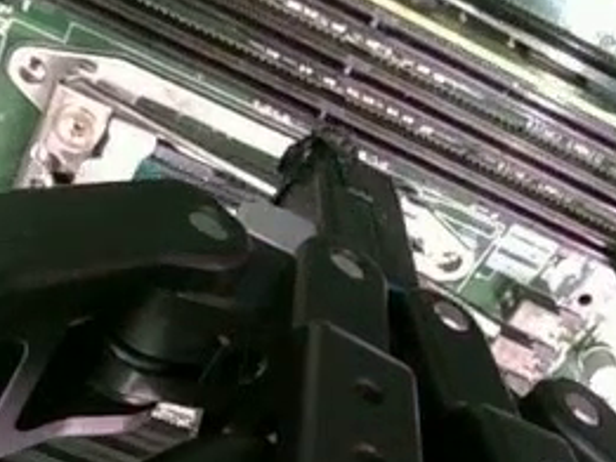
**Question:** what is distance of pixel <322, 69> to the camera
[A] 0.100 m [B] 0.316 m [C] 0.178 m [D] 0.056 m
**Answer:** C

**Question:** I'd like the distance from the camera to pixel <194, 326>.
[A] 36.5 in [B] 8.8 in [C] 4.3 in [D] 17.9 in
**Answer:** C

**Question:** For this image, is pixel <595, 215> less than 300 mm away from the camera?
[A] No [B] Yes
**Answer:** B

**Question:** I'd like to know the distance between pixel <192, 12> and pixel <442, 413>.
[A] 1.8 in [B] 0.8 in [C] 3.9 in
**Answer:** C

